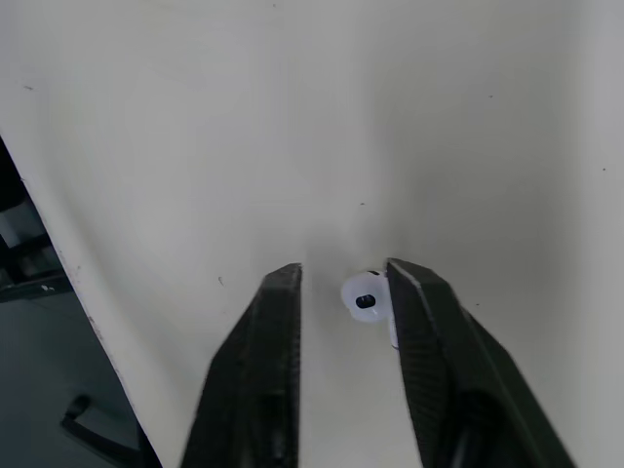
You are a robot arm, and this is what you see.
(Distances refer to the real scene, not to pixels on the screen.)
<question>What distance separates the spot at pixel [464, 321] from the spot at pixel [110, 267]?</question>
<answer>approx. 0.125 meters</answer>
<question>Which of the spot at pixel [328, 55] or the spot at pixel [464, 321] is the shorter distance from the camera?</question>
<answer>the spot at pixel [464, 321]</answer>
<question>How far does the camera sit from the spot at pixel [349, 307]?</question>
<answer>approx. 0.121 meters</answer>
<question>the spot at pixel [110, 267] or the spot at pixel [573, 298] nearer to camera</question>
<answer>the spot at pixel [573, 298]</answer>
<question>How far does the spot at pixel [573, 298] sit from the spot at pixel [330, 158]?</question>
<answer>approx. 0.084 meters</answer>
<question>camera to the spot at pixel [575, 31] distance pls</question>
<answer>approx. 0.090 meters</answer>
